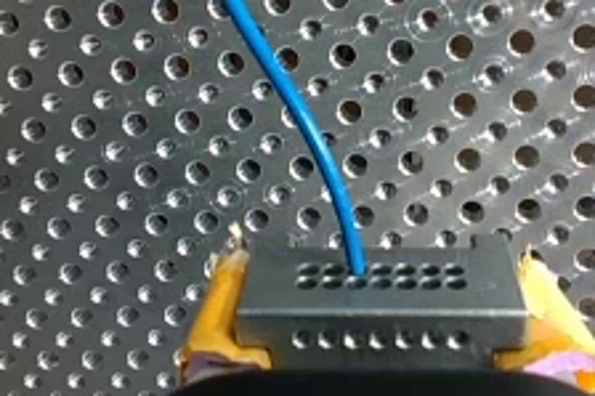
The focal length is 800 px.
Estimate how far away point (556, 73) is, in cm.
26.8
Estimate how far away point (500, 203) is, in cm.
28.4
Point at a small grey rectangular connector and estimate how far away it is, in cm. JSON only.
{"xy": [431, 314], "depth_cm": 11.9}
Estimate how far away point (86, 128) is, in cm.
30.2
